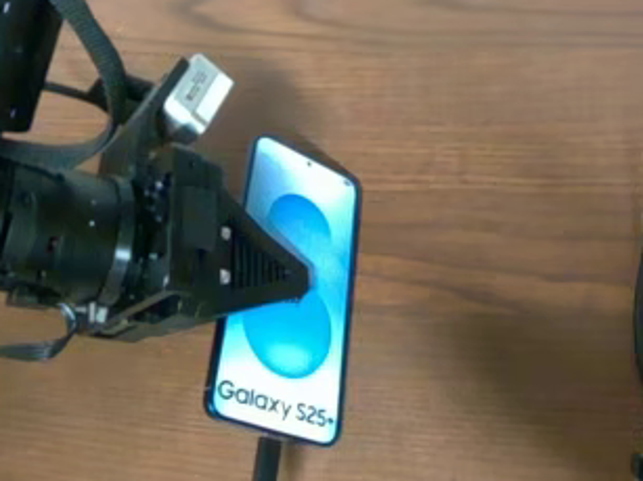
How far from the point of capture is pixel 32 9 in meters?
0.231

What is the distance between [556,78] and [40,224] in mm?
331

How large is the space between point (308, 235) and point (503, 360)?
11.9 cm

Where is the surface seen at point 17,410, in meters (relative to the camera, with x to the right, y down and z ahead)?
(-0.171, 0.096, 0.376)

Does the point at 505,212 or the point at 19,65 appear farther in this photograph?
the point at 505,212

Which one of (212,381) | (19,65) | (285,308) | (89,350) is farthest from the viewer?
(89,350)

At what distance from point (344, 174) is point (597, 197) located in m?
0.144

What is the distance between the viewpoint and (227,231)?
29.6 cm

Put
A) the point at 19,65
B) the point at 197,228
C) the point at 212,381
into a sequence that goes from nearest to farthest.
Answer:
the point at 19,65 < the point at 197,228 < the point at 212,381

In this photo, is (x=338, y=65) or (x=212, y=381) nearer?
(x=212, y=381)

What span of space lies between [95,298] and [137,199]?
0.143 ft

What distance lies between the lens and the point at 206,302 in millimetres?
288

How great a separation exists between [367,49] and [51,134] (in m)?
0.235

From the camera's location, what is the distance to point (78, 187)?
0.263 metres

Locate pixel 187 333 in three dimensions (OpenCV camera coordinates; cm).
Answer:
(-7.6, 5.3, 38.5)

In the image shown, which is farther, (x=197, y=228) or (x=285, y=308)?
(x=285, y=308)

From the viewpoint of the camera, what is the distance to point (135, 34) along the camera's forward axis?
52.2 centimetres

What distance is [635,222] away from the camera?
0.379m

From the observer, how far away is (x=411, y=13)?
0.488 metres

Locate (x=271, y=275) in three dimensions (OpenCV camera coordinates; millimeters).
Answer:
(-24, 16, 319)

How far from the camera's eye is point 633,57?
1.435 feet

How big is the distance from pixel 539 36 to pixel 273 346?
283 mm

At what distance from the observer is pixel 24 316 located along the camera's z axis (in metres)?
0.407
